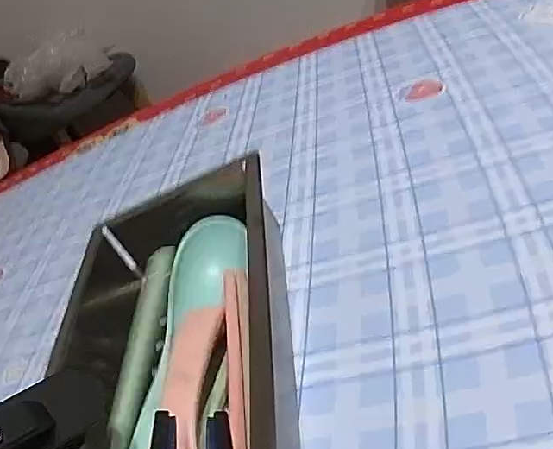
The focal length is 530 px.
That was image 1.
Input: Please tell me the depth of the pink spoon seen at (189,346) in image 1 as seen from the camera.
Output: 19.3 cm
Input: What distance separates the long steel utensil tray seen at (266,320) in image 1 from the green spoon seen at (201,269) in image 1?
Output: 8.0 cm
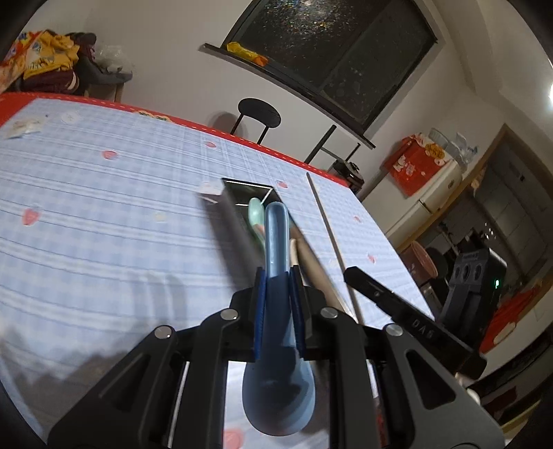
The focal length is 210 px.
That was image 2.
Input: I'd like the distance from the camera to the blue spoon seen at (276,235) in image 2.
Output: 14.2 cm
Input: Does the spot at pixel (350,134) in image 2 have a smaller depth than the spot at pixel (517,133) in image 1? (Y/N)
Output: N
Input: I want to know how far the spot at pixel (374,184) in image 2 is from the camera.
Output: 201.7 cm
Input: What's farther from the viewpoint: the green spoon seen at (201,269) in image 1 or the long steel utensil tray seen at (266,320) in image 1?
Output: the green spoon
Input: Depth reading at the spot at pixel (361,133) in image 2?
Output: 165.9 cm
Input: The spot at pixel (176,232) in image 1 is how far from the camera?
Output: 26.4 cm
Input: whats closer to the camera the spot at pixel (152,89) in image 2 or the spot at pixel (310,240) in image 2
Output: the spot at pixel (310,240) in image 2
